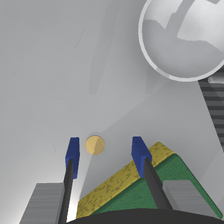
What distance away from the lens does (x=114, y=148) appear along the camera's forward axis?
16.7 centimetres

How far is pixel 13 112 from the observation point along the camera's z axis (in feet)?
0.503

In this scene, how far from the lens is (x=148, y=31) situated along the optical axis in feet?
0.498

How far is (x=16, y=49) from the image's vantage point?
0.148m

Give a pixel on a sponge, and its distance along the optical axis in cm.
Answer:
(136, 188), 13.1 cm

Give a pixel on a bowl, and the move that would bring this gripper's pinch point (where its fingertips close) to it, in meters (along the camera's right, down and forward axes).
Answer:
(188,37), offset (0.075, -0.097, 0.023)

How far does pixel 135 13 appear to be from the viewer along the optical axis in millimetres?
156

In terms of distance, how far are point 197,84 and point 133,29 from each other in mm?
81

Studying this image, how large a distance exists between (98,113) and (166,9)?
0.368 feet

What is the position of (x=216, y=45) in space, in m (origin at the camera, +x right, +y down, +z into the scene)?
(0.092, -0.059, 0.156)

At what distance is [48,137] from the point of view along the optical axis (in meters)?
0.159

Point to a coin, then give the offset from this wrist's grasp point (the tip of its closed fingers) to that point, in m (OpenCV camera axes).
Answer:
(94, 144), offset (-0.012, 0.004, 0.026)

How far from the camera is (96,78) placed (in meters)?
0.158

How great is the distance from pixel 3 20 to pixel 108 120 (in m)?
0.134

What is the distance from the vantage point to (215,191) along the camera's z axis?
7.23 inches

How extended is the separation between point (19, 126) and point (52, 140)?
0.114 feet

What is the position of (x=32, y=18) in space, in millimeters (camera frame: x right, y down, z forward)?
(-72, -85, 147)
